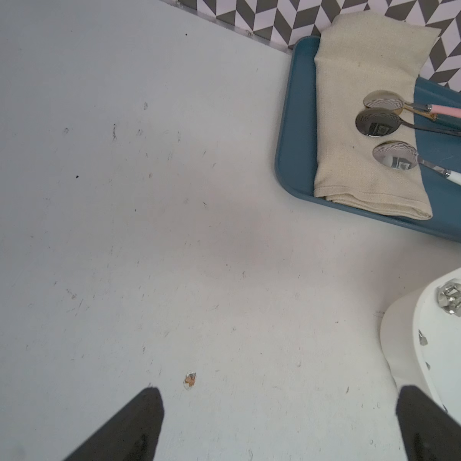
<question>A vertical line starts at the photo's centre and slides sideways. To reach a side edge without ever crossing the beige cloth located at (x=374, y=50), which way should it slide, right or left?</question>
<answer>left</answer>
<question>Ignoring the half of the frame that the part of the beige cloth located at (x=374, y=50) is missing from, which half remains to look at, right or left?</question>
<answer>right</answer>
